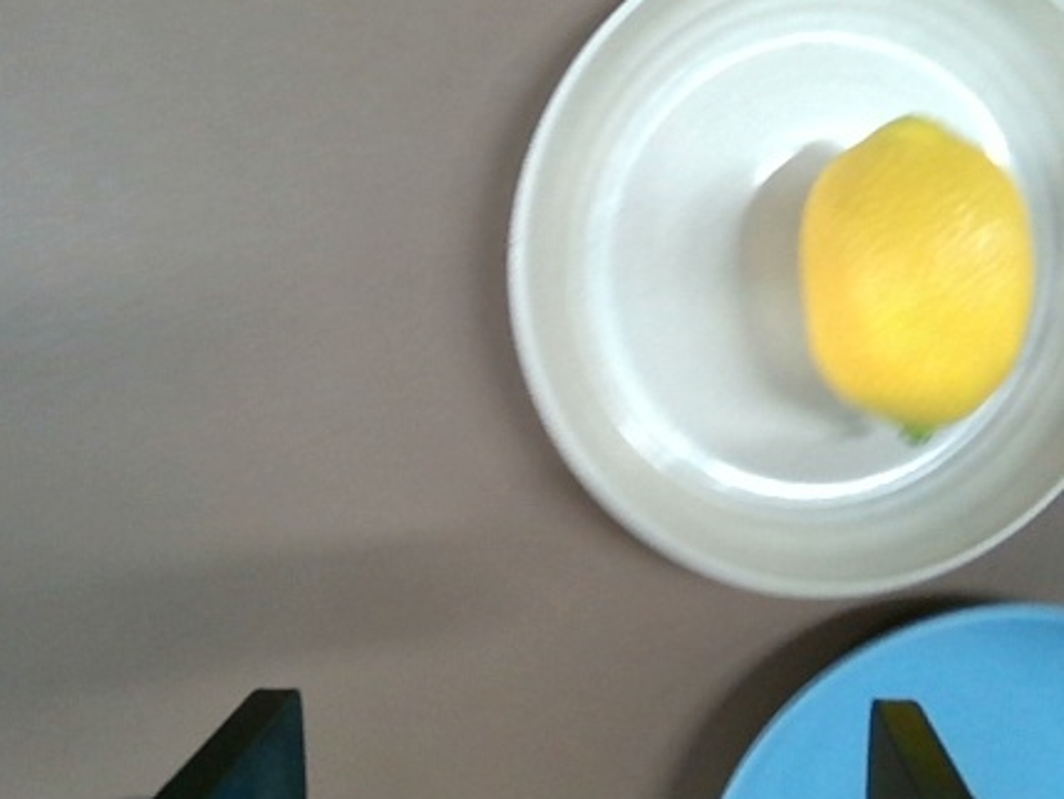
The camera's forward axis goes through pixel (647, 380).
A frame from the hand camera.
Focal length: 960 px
How is the lemon positioned relative to the camera? Give its x, y, z in inches, where the axes are x forward, y left, z up. (9.4, -2.6, 1.2)
